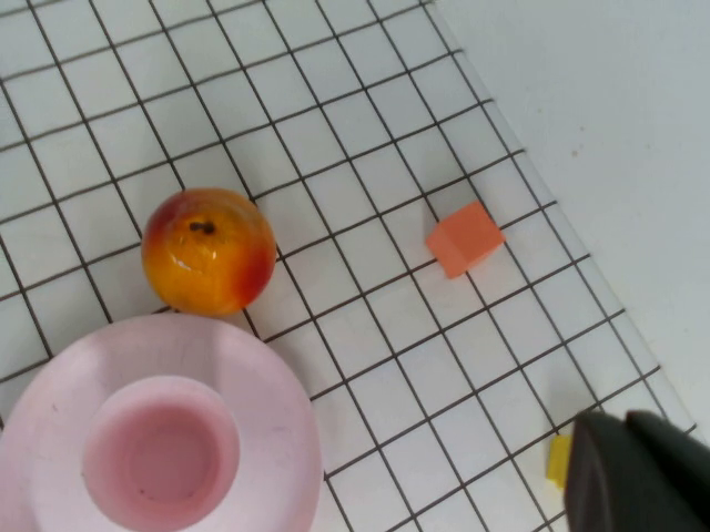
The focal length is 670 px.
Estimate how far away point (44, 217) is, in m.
0.472
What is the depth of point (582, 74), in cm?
44.0
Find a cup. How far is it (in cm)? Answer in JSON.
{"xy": [162, 452], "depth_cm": 41.2}
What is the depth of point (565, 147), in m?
0.489
